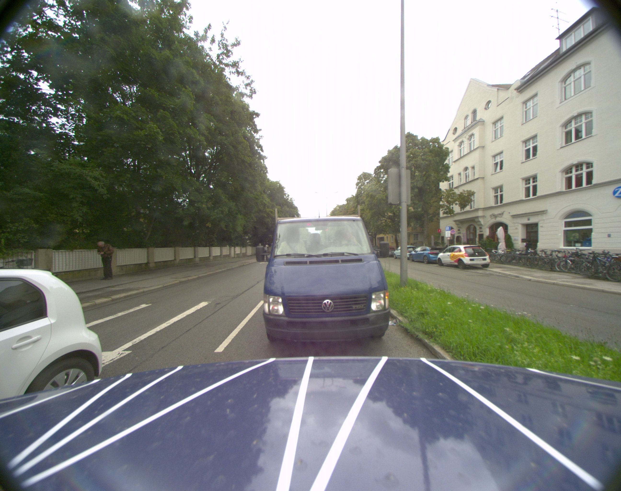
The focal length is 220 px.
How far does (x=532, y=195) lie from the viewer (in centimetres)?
1962

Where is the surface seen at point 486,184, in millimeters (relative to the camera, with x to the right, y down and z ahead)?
(19621, -7121, 24534)

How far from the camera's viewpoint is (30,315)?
1.86 meters

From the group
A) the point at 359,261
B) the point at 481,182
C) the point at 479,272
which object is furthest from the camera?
the point at 481,182

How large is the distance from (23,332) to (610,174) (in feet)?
84.7

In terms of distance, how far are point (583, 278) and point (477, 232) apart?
59.7 ft

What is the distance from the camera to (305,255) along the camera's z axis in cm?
461

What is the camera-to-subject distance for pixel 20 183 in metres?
7.56

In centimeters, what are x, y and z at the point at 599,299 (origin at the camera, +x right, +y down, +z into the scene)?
(880, 157, 667)

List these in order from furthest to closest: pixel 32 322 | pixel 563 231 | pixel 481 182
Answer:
pixel 481 182, pixel 563 231, pixel 32 322

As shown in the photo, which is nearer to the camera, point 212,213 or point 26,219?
point 26,219

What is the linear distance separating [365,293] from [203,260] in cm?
2096

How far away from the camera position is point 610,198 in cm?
1430

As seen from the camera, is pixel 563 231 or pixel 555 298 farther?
pixel 563 231

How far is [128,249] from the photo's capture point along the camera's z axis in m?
12.4

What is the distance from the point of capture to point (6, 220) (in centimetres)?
735

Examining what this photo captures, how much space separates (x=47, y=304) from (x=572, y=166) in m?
27.2

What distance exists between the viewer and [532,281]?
32.0ft

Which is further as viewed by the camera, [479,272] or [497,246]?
[497,246]

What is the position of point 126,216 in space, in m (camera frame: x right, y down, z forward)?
(-10.45, -1.78, 12.31)

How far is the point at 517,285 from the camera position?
352 inches

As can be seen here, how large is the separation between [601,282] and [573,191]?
1177 centimetres

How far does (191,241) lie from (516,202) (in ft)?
99.8
